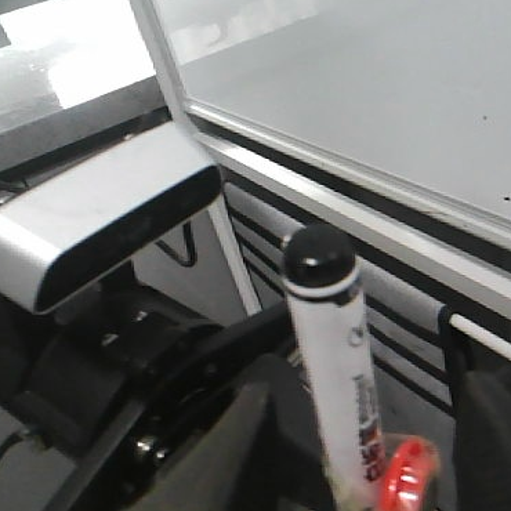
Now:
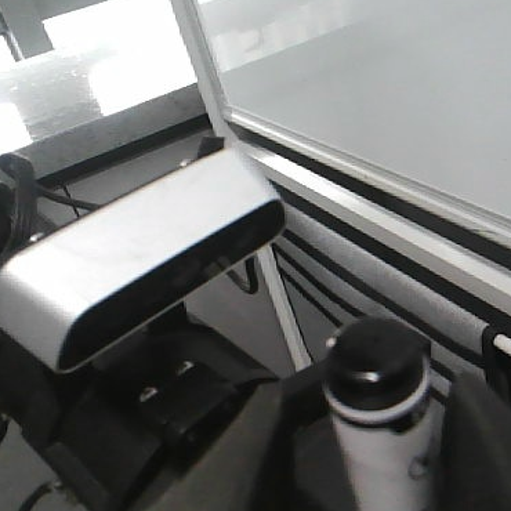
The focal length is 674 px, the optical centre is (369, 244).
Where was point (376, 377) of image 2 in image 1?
moved
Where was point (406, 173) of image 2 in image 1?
[362, 159]
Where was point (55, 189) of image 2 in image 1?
[14, 183]
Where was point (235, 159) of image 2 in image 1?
[178, 135]
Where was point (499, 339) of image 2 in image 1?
[454, 318]
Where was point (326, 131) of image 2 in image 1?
[284, 121]
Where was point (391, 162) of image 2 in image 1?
[347, 149]
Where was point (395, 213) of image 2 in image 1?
[353, 199]
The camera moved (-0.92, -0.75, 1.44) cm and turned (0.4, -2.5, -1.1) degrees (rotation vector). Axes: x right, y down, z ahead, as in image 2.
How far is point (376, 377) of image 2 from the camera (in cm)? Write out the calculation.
Same point in image 1: it moved, so can't triangulate
Estimated depth ≈ 8.8 cm
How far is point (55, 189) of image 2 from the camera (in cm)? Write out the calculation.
Same point in image 1: (14, 183)
Lens distortion: small
Corrected for the turn = (14, 183) rotated by (-0.4, 2.5, 1.1) degrees = (52, 183)
Disparity in y = 183 − 189 = -6 px, too small to triangulate
Estimated depth ≈ 76.5 cm
